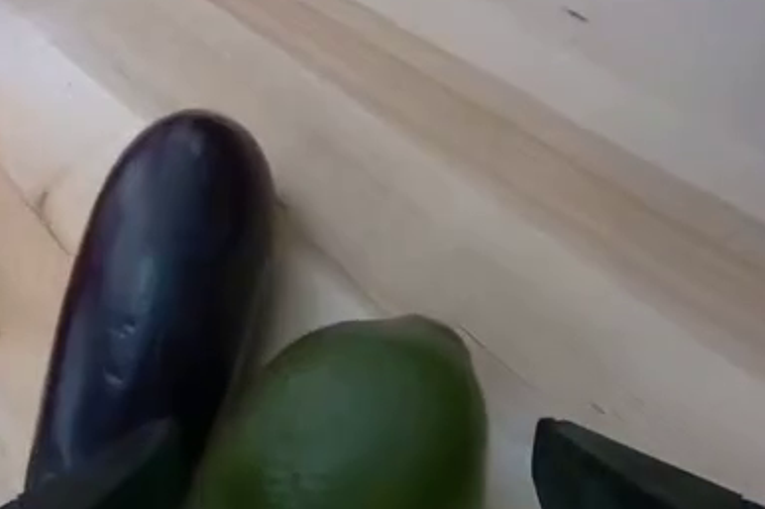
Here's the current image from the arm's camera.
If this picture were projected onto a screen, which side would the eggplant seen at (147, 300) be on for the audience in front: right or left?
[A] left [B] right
A
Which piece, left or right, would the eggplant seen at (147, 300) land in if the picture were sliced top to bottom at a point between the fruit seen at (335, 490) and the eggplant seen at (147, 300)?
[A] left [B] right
A
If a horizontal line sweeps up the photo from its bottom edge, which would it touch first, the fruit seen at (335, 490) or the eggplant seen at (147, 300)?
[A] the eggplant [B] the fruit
B
